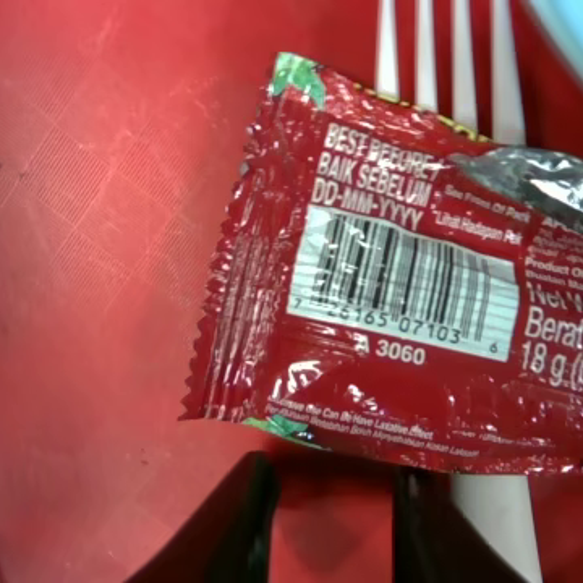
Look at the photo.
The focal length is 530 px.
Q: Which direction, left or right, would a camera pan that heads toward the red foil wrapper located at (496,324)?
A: Right.
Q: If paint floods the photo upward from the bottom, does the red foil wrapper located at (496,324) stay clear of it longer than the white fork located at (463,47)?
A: No.
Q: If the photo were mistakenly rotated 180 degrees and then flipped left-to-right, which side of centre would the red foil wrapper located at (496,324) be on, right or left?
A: Right.
